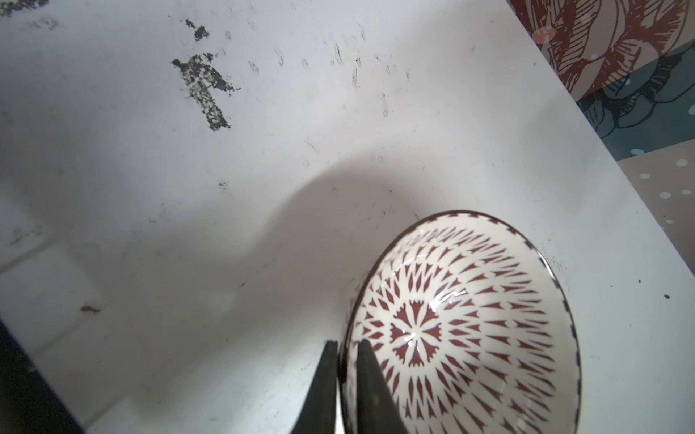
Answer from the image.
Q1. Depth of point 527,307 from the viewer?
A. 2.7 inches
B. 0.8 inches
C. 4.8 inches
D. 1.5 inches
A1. C

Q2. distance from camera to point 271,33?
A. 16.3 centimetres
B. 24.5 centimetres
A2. A

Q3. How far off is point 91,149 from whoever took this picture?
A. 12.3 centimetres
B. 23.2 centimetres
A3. A

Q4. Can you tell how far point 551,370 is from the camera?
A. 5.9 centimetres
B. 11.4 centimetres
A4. B

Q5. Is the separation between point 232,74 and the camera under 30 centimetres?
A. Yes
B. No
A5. A

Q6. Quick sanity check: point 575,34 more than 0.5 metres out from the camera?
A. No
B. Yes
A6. A

